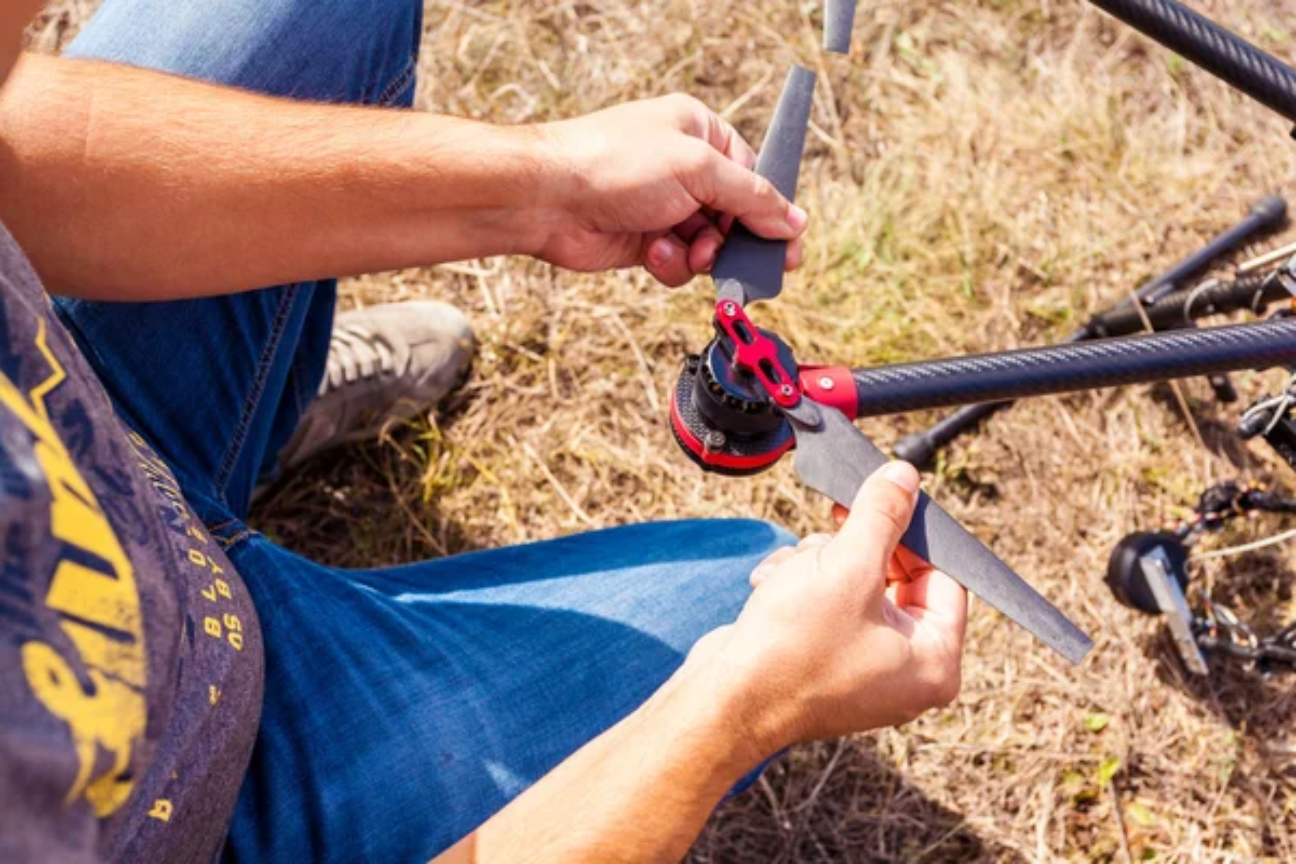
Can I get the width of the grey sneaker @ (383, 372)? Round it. roughly 10 cm
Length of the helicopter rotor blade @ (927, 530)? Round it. roughly 21 cm
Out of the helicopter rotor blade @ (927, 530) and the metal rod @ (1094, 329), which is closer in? the helicopter rotor blade
